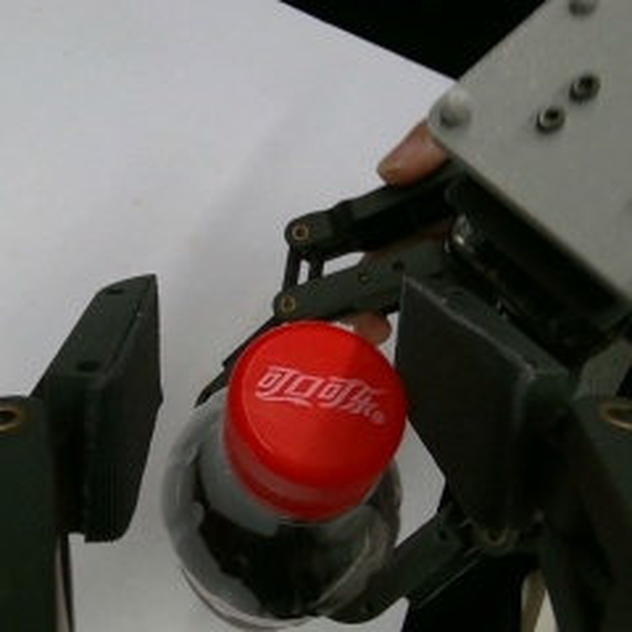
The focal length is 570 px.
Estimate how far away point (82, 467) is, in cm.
8.1
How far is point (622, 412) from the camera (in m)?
0.073
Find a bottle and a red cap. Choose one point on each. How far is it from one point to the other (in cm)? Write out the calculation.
Bottle: at (283, 488), depth ≈ 8.8 cm
Red cap: at (314, 430), depth ≈ 9.0 cm
Offset across the image ≈ 1.0 cm
Depth offset = 9.0 − 8.8 = 0.2 cm
Straight-line distance = √(offset across the image² + depth offset²) = √(1.0² + 0.2²) = 1.0 cm
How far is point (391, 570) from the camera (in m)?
0.147
